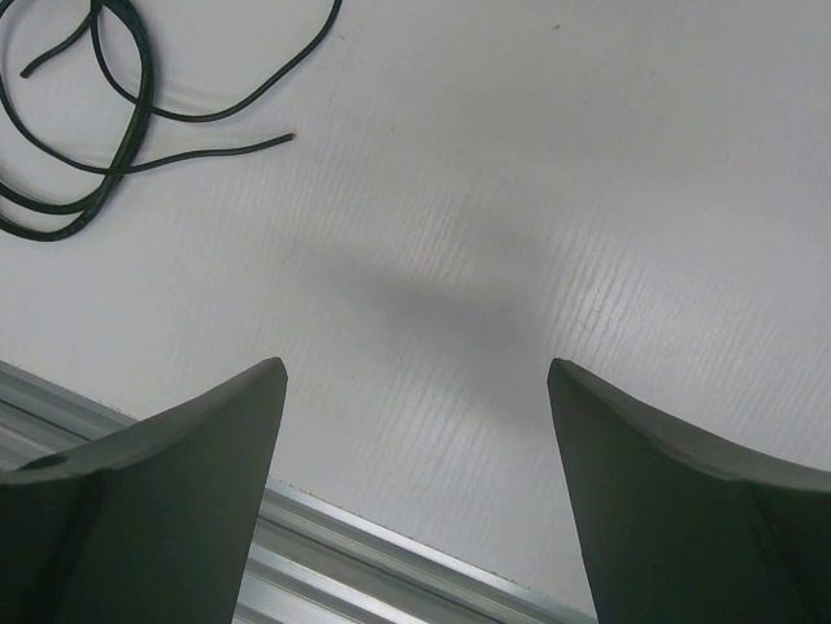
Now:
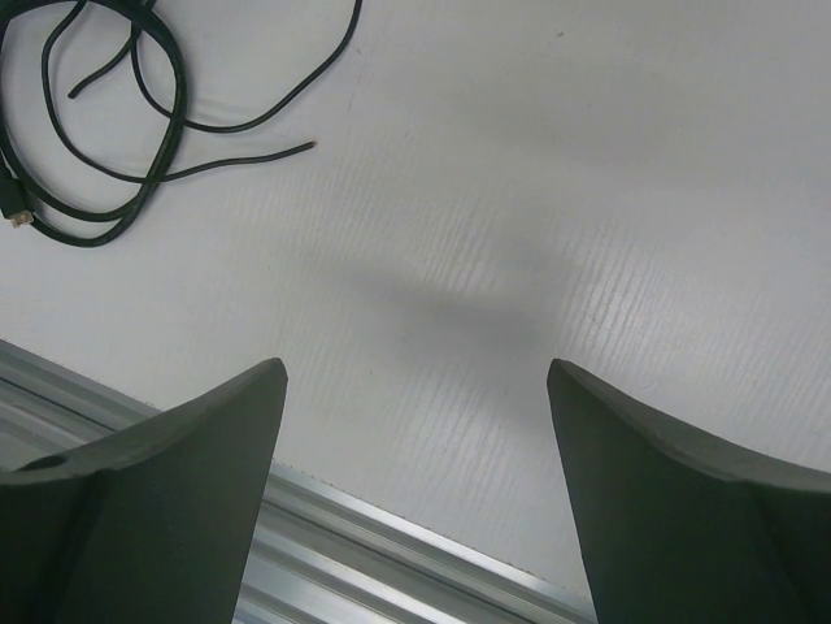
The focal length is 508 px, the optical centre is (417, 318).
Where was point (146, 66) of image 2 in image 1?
[108, 45]
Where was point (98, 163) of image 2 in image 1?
[56, 150]
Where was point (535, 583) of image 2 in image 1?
[520, 591]
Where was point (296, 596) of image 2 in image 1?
[270, 605]
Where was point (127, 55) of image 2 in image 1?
[87, 32]
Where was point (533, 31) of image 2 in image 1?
[527, 22]
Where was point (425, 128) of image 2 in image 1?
[412, 122]
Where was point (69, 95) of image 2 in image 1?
[22, 74]
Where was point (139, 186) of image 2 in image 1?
[102, 177]
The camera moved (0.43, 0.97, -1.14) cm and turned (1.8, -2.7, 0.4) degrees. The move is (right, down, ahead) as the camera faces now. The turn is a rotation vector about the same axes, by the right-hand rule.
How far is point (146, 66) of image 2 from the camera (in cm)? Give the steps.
In image 1: (108, 45)
Lens distortion: small
With the camera's turn undone = (108, 45) rotated by (-1.8, 2.7, -0.4) degrees = (143, 74)
Parallax in y = 74 - 66 = 8 px, too small to triangulate
Estimated depth ~ 27.7 cm
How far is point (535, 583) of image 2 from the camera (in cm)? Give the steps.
In image 1: (520, 591)
Lens distortion: small
With the camera's turn undone = (520, 591) rotated by (-1.8, 2.7, -0.4) degrees = (549, 614)
Parallax in y = 614 - 583 = 31 px
Pixels from centre = 614 - 318 = 296 px
Depth = (focal length * move down - pixels from centre * move ahead) / parallax = (508 * 0.97 - 296 * (-1.14)) / 31 = (492.76 - (-337.44)) / 31 = 830.2 / 31 = 26.8 cm
